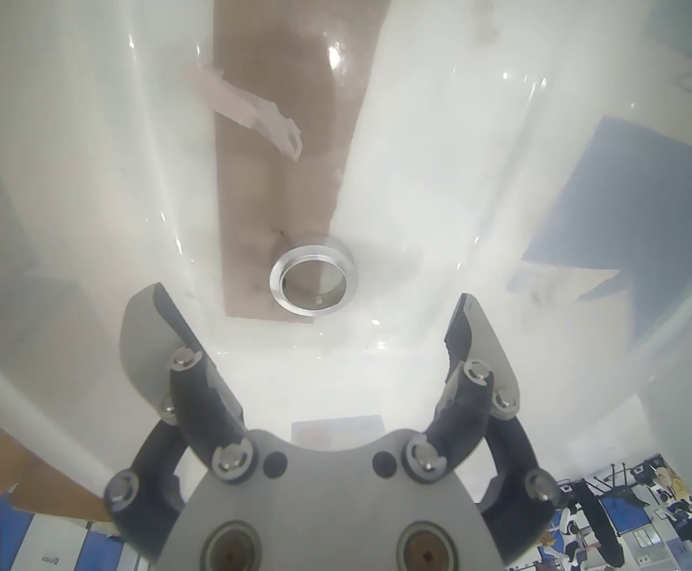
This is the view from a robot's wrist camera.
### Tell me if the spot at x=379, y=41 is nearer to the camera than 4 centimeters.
no

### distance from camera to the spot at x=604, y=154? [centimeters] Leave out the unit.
12

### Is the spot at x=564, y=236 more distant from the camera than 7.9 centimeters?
yes

